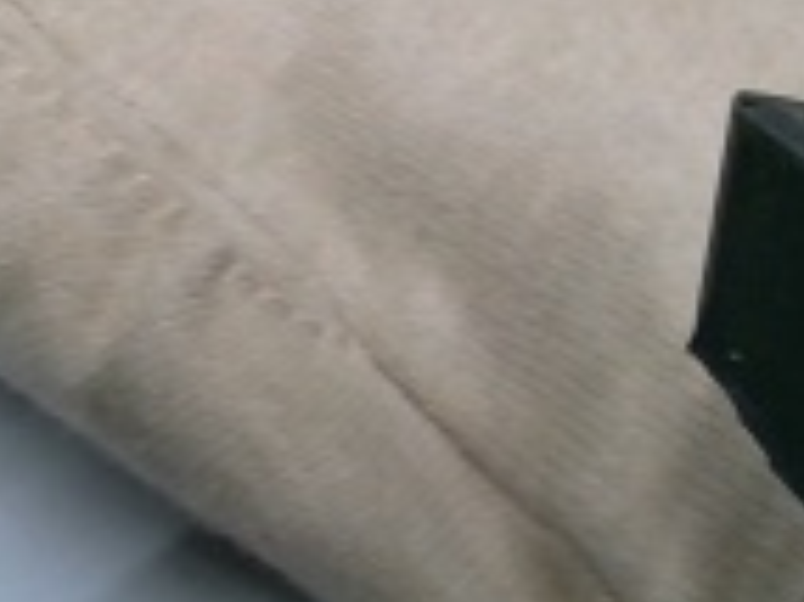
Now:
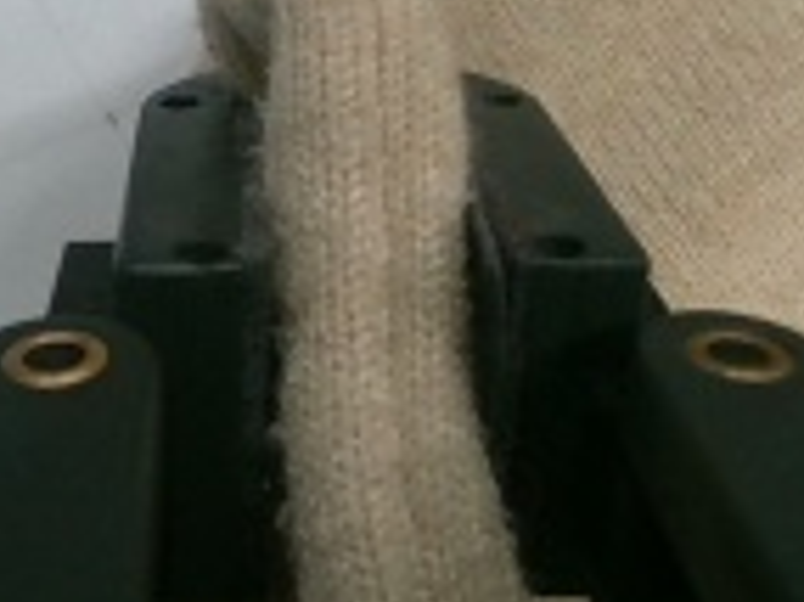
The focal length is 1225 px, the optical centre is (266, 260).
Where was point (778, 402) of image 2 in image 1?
on the gripper
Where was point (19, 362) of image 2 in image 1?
on the gripper
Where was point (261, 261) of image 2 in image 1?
on the gripper
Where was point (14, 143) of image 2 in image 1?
out of view
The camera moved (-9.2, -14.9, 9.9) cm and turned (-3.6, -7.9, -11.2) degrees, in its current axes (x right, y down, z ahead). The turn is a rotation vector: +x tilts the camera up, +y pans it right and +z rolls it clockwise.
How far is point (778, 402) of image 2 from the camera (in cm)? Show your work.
In image 1: it moves with the camera, so can't triangulate
Depth ≈ 7.4 cm
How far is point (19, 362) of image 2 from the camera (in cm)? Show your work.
In image 1: it moves with the camera, so can't triangulate
Depth ≈ 7.8 cm
